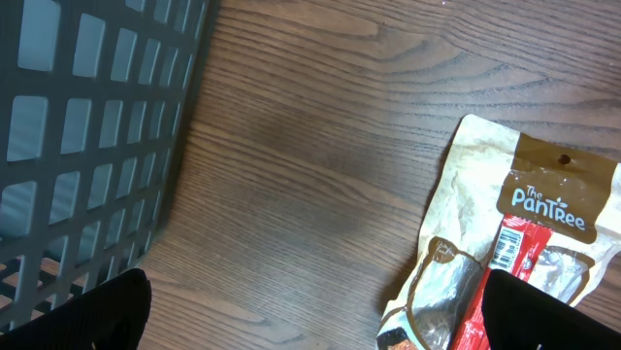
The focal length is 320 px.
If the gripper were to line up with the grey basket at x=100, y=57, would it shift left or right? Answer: left
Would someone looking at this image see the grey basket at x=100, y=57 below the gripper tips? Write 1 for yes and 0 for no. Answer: 0
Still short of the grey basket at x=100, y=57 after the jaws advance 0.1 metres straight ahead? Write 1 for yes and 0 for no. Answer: 0
